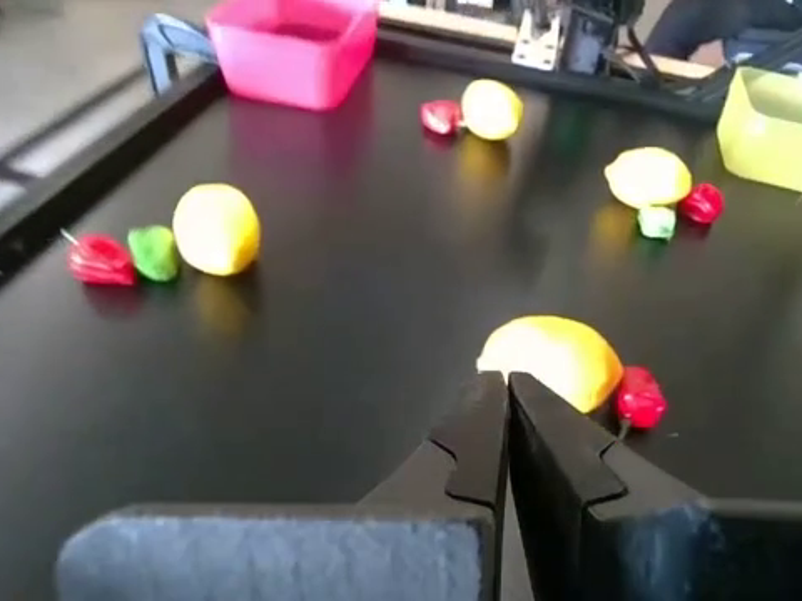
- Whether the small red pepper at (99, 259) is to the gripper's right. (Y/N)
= N.
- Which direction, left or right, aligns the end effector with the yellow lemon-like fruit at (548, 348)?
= right
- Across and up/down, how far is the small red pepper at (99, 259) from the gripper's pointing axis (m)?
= 0.24 left; 0.03 down
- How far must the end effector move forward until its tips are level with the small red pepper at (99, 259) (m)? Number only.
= 0.23
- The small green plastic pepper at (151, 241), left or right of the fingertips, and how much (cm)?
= 21 left
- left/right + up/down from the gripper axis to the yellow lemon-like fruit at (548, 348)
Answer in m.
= 0.03 right; 0.06 down
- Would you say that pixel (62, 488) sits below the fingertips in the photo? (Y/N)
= Y.
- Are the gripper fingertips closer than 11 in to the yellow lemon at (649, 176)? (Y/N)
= N.
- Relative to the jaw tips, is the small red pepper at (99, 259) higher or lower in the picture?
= Higher.
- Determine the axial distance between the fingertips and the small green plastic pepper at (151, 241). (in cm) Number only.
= 24
